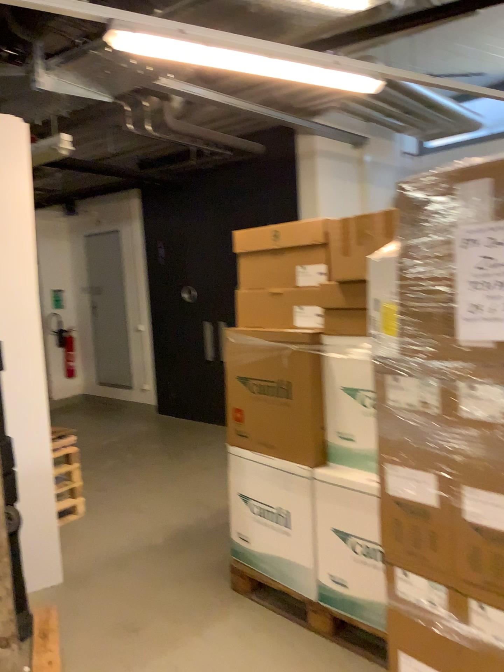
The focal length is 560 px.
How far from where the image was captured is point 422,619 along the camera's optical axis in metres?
1.71

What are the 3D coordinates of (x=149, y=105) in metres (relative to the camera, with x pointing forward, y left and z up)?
(3.88, 0.70, 1.55)

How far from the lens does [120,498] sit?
4.24 meters

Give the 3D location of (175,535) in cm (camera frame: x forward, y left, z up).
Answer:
(359, 48, -133)

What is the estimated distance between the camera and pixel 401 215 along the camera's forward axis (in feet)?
5.23

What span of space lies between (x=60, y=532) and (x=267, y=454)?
1.84 metres

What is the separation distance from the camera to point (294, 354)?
8.43ft

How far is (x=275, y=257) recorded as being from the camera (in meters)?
2.75

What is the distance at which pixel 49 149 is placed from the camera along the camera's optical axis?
4035 millimetres

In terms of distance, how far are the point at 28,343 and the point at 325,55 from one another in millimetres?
2202

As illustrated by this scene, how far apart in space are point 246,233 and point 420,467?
5.27 feet

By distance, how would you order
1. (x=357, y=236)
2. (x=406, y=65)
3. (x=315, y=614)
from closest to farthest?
(x=357, y=236)
(x=315, y=614)
(x=406, y=65)

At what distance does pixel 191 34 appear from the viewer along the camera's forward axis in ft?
8.27

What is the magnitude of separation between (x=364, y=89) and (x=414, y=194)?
1800 mm

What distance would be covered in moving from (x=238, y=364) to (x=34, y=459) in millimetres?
1269

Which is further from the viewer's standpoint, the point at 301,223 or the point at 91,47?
the point at 91,47

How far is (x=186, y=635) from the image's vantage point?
2.58m

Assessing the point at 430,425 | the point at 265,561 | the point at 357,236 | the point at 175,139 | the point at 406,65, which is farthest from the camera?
the point at 175,139

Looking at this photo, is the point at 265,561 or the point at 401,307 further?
the point at 265,561

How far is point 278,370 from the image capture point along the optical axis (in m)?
2.64

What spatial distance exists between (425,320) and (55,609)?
7.98 feet

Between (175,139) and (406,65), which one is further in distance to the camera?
(175,139)

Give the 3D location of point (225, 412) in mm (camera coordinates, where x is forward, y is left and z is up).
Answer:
(2959, 133, -443)
